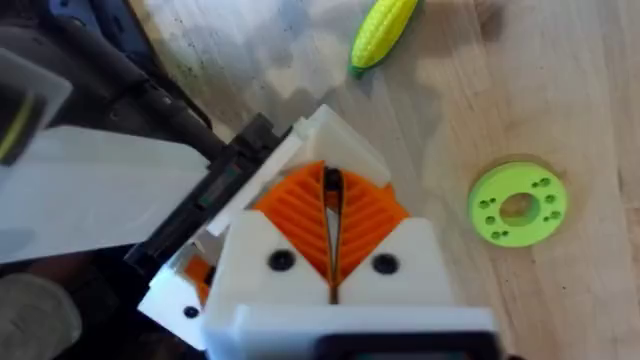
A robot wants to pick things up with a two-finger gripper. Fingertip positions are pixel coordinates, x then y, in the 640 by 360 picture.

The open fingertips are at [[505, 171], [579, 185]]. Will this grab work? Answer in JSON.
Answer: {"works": false, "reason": "finger_hits_object"}

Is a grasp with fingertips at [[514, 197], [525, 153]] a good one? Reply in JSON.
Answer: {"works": true}

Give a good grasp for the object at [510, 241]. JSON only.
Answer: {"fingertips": [[467, 233], [509, 203]]}

